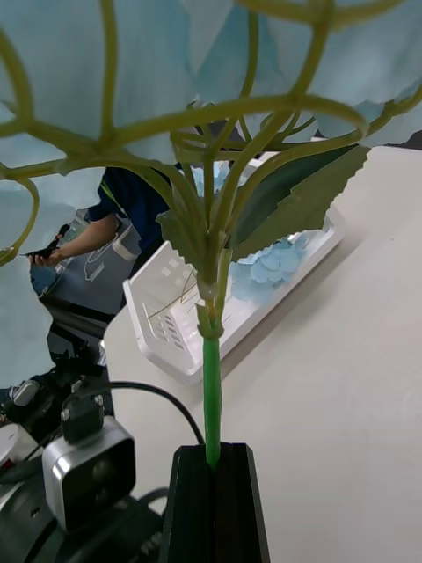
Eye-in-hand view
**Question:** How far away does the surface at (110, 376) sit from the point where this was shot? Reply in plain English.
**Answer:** Looking through the camera, the surface at (110, 376) is about 81.0 cm away.

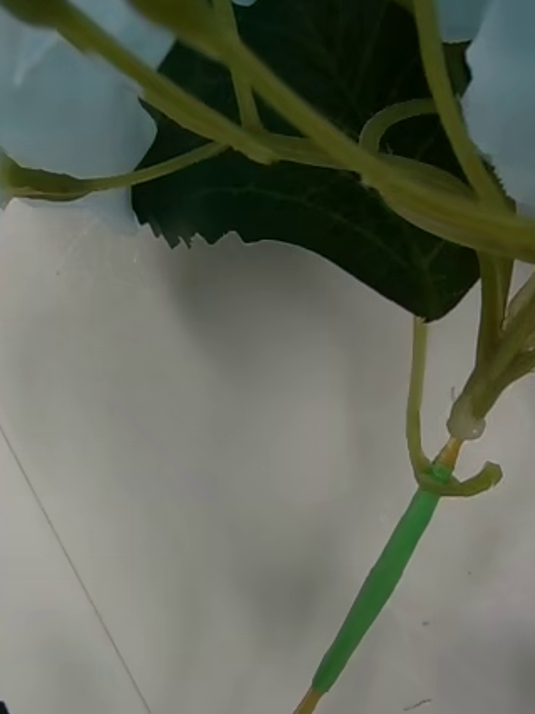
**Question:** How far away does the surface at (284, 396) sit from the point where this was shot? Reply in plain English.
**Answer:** Looking through the camera, the surface at (284, 396) is about 12.7 cm away.

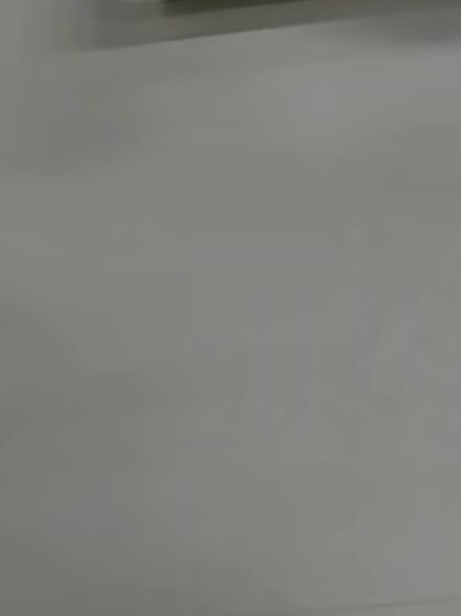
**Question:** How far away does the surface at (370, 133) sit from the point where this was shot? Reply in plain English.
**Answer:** Looking through the camera, the surface at (370, 133) is about 56.9 cm away.

